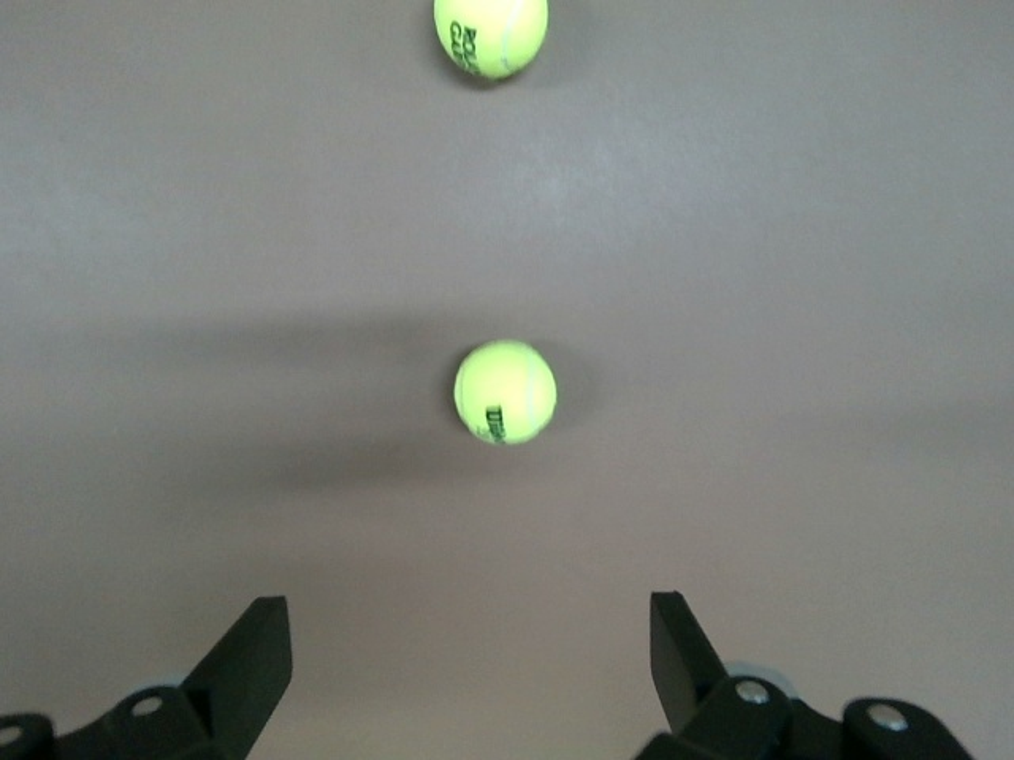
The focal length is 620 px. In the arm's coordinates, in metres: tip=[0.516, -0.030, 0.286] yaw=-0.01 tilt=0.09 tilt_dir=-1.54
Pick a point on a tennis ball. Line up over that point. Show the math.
Tennis ball: at (504, 387)
Going straight down, the gripper lands at: (488, 402)
Error right in the picture ≈ 0.010 m
Error up in the picture ≈ 0.009 m
Picture right, in the arm's axes = (cos(yaw), sin(yaw)) = (cos(-0.01), sin(-0.01)) = (1.000, -0.010)
Picture up, in the arm's axes = (-sin(yaw), cos(yaw)) = (0.010, 1.000)
Move = error right * picture right + error up * picture up = 0.010 * (1.000, -0.010) + 0.009 * (0.010, 1.000) = (0.010, 0.009) m
Target = tip + move = (0.516, -0.030) + (0.010, 0.009) = (0.526, -0.021) m
Length of the move = sqrt(0.010^2 + 0.009^2) = 0.013 m
Lined up before the move (within 0.02 m)? 0.013 < 0.02, so yes
